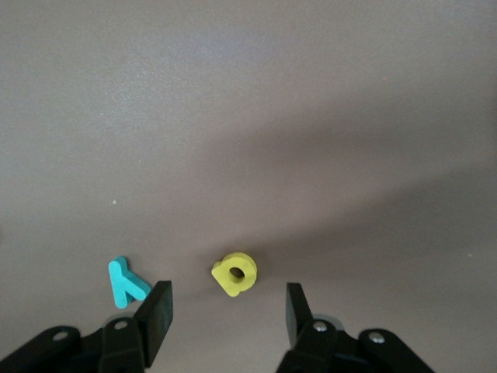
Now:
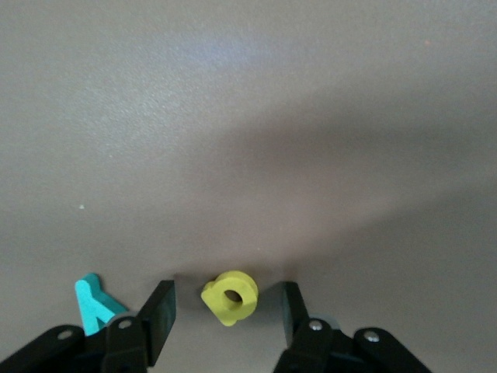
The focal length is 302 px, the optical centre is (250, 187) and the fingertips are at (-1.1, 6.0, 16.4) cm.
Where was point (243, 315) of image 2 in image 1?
[245, 287]
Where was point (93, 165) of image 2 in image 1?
[124, 168]
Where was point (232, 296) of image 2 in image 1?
[236, 272]
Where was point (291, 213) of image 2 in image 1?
[286, 205]
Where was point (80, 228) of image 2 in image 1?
[112, 219]
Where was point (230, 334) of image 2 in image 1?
[234, 302]
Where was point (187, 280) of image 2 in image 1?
[199, 259]
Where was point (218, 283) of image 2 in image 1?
[225, 262]
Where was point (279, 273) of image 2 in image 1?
[277, 251]
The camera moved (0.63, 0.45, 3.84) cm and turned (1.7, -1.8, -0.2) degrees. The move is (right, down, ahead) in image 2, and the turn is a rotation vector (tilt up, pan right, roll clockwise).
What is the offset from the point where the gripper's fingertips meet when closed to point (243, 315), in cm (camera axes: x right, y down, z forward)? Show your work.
Same point in image 1: (245, 287)
Lens distortion: small
With the camera's turn undone = (245, 287) rotated by (-1.7, 1.8, 0.2) degrees = (254, 297)
Shift in y = 297 - 315 = -18 px
Pixels from centre = 297 - 187 = 110 px
Depth = (focal length * move down - pixels from centre * move ahead) / shift = (302 * 0.45 - 110 * 3.84) / (-18) = (135.9 - 422.4) / (-18) = -286.5 / (-18) = 15.9 cm
Right of the camera = (x - centre x) * depth / focal length = (243 - 250) * 15.9 / 302 = -0.4 cm
Down from the camera = (y - centre y) * depth / focal length = (315 - 187) * 15.9 / 302 = 6.7 cm
Offset = (right, down, depth) - fingertips = (-0.4, 6.7, 15.9) - (-1.1, 6.0, 16.4) = (0.7, 0.7, -0.5) cm
Between the fingers? yes
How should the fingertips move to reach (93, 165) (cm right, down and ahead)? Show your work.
Same point in image 1: (124, 168)
Lens distortion: small
With the camera's turn undone = (124, 168) rotated by (-1.7, 1.8, 0.2) degrees = (135, 177)
Shift in x = 135 - 93 = 42 px
Pixels from centre = 135 - 250 = -115 px
Depth = (focal length * move right - pixels from centre * move ahead) / shift = (302 * 0.63 - (-115) * 3.84) / 42 = (190.26 - (-441.6)) / 42 = 631.86 / 42 = 15.0 cm
Right of the camera = (x - centre x) * depth / focal length = (93 - 250) * 15.0 / 302 = -7.8 cm
Down from the camera = (y - centre y) * depth / focal length = (165 - 187) * 15.0 / 302 = -1.1 cm
Offset = (right, down, depth) - fingertips = (-7.8, -1.1, 15.0) - (-1.1, 6.0, 16.4) = (-6.7, -7.1, -1.4) cm
Between the fingers? no
